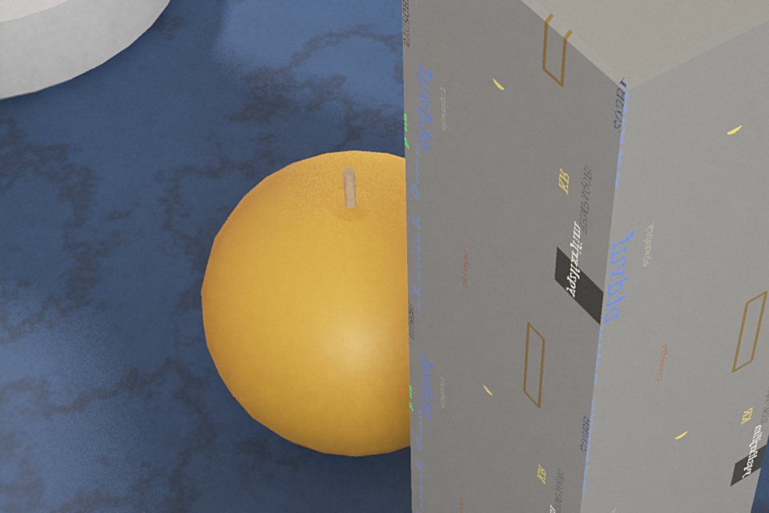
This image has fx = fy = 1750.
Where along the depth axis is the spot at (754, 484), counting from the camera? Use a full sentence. From where the picture was taken, the spot at (754, 484) is about 288 mm away.
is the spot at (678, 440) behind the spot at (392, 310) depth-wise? Nope.
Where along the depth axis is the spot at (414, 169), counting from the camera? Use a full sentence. The image puts the spot at (414, 169) at a depth of 253 mm.
